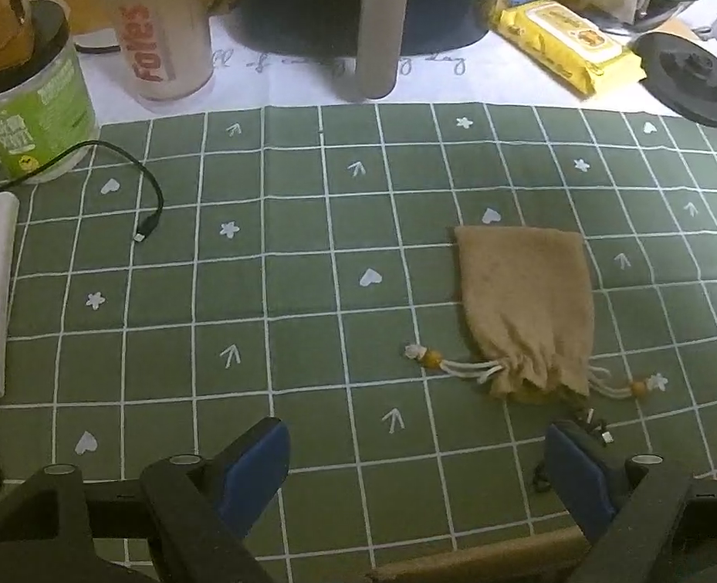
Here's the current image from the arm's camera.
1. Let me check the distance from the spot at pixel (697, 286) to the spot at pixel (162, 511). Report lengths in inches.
I'd say 17.5 in.
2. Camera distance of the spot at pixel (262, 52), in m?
0.502 m from the camera.
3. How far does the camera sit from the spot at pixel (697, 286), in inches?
About 15.9 in.
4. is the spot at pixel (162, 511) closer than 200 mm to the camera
Yes.
